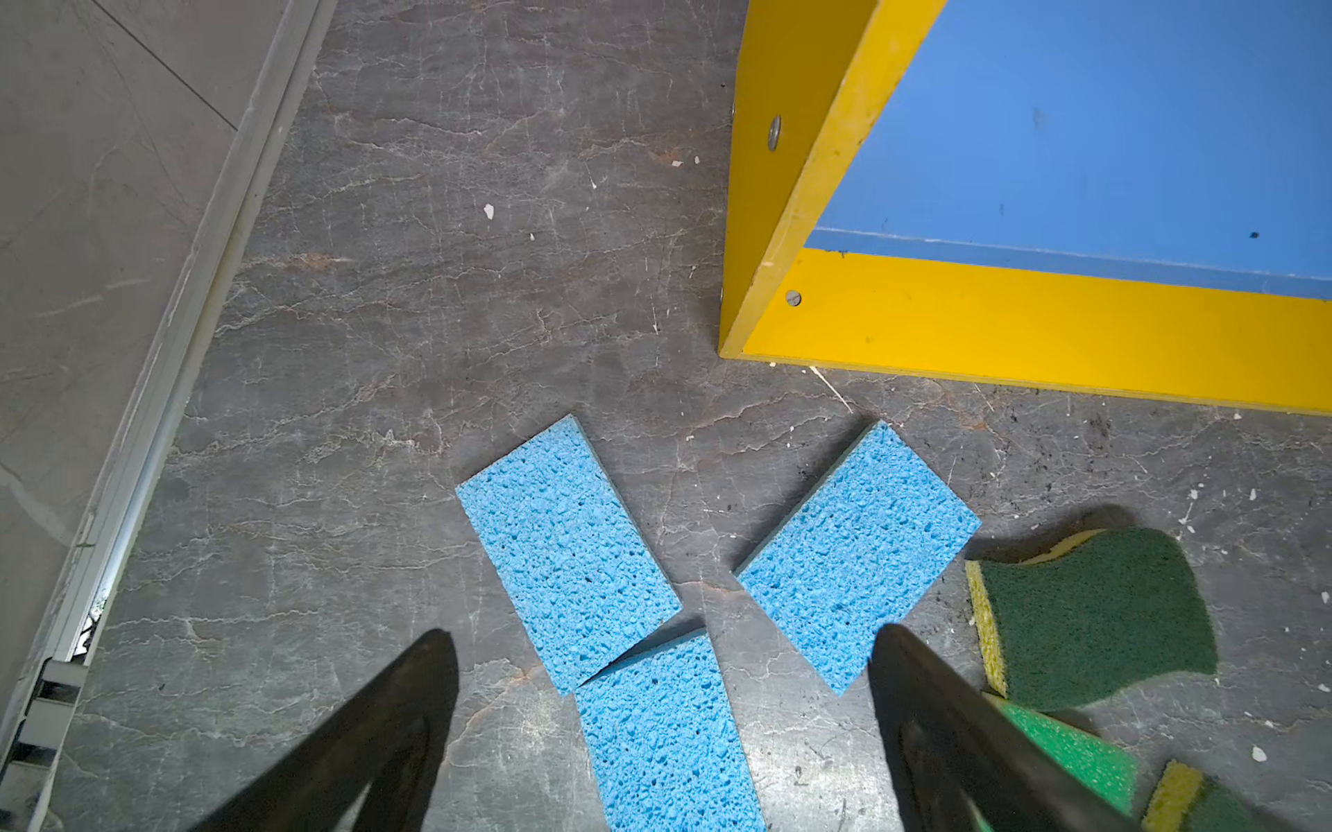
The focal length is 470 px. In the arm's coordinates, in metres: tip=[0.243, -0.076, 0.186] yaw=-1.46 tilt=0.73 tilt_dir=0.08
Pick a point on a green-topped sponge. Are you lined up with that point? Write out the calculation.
Green-topped sponge: at (1089, 616)
Where the gripper would land if lowered straight down: (655, 579)
Gap right in the picture ~ 0.226 m
Gap up in the picture ~ -0.017 m
Picture right, in the arm's axes = (cos(yaw), sin(yaw)) = (cos(-1.46), sin(-1.46)) = (0.111, -0.994)
Picture up, in the arm's axes = (-sin(yaw), cos(yaw)) = (0.994, 0.111)
Move = gap right * picture right + gap up * picture up = 0.226 * (0.111, -0.994) + (-0.017) * (0.994, 0.111) = (0.008, -0.227) m
Target = tip + move = (0.243, -0.076) + (0.008, -0.227) = (0.251, -0.303) m
Length of the move = sqrt(0.008**2 + (-0.227)**2) = 0.227 m
Lined up (within 0.02 m)? 0.227 >= 0.02, so no
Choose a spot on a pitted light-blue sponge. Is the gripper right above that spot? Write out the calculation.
Pitted light-blue sponge: at (585, 582)
Where the gripper would land if lowered straight down: (655, 579)
Gap right in the picture ~ -0.038 m
Gap up in the picture ~ -0.002 m
Picture right, in the arm's axes = (cos(yaw), sin(yaw)) = (cos(-1.46), sin(-1.46)) = (0.111, -0.994)
Picture up, in the arm's axes = (-sin(yaw), cos(yaw)) = (0.994, 0.111)
Move = gap right * picture right + gap up * picture up = -0.038 * (0.111, -0.994) + (-0.002) * (0.994, 0.111) = (-0.006, 0.038) m
Target = tip + move = (0.243, -0.076) + (-0.006, 0.038) = (0.237, -0.038) m
Length of the move = sqrt((-0.006)**2 + 0.038**2) = 0.038 m
Lined up (within 0.02 m)? 0.038 >= 0.02, so no
